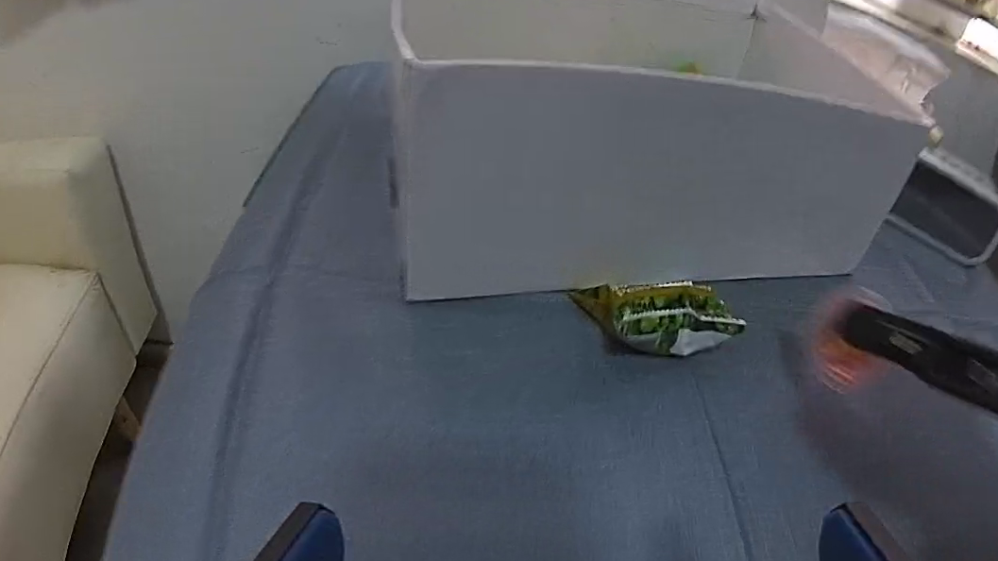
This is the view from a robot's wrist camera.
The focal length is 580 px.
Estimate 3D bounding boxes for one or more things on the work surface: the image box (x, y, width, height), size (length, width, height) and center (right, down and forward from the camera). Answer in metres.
- green snack bag: [569, 281, 177, 76], [0.079, 0.034, 0.031], [0.070, 0.019, 0.260] m

